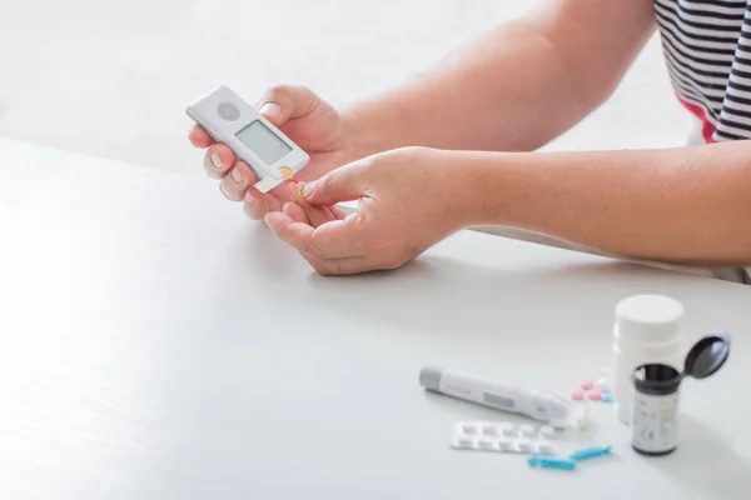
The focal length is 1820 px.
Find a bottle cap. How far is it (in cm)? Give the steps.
Location: (648, 318)
Opposite edges: (616, 316), (681, 318)
Span in pixels = sqrt((681 - 616)^2 + (318 - 316)^2) = 65 px
Physical span ≈ 3.7 cm
Distance from the camera = focal length * physical span / span in pixels = 1820 * 3.7 / 65 = 103.6 cm
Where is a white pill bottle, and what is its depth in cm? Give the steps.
Location: (643, 343)
Opposite edges: (618, 419), (662, 295)
Span in pixels = sqrt((662 - 618)^2 + (419 - 295)^2) = 132 px
Physical span ≈ 7.5 cm
Distance from the camera = focal length * physical span / span in pixels = 1820 * 7.5 / 132 = 103.4 cm
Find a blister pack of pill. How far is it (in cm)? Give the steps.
Location: (503, 438)
Opposite edges: (452, 434), (552, 438)
Span in pixels = sqrt((552 - 452)^2 + (438 - 434)^2) = 100 px
Physical span ≈ 5.8 cm
Distance from the camera = focal length * physical span / span in pixels = 1820 * 5.8 / 100 = 105.6 cm
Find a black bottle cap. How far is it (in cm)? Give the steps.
Location: (707, 355)
Opposite edges: (684, 375), (729, 335)
Span in pixels = sqrt((729 - 684)^2 + (375 - 335)^2) = 60 px
Physical span ≈ 3.4 cm
Distance from the camera = focal length * physical span / span in pixels = 1820 * 3.4 / 60 = 103.1 cm
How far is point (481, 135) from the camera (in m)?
1.496
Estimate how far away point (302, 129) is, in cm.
141.7
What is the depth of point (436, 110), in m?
1.471
